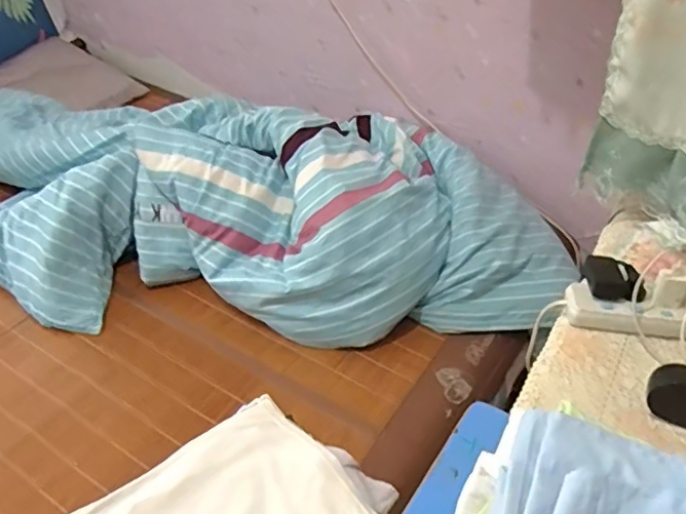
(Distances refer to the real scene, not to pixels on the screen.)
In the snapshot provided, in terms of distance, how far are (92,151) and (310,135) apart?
1.885 feet

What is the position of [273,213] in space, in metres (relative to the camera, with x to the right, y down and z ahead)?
(-0.157, -0.099, 1.330)

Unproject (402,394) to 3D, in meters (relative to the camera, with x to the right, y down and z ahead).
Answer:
(0.118, 0.273, 1.139)

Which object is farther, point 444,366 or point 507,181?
point 507,181

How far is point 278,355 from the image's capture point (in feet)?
3.992

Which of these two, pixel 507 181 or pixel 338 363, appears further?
pixel 507 181

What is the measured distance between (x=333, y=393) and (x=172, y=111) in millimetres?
869

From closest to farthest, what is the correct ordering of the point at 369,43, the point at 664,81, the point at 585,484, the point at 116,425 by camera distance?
1. the point at 585,484
2. the point at 664,81
3. the point at 116,425
4. the point at 369,43

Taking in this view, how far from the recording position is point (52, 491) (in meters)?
1.081

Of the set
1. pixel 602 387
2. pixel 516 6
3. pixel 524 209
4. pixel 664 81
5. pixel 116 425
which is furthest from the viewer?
pixel 524 209

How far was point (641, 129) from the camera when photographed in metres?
0.885

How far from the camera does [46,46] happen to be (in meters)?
2.142

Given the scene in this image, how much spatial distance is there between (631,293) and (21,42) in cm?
221.5

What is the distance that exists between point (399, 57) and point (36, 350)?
1.096 meters

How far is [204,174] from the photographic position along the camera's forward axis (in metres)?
1.282

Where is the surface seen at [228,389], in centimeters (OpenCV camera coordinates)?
(-22.9, 26.7, 117.4)

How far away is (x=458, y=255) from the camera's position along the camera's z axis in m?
1.239

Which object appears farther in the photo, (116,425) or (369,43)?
(369,43)

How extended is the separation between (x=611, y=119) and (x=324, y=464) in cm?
69.3

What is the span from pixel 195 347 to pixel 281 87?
3.029 ft

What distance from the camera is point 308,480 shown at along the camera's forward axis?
2.312 feet

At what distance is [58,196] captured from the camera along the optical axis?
52.33 inches

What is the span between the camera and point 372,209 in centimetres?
116.6
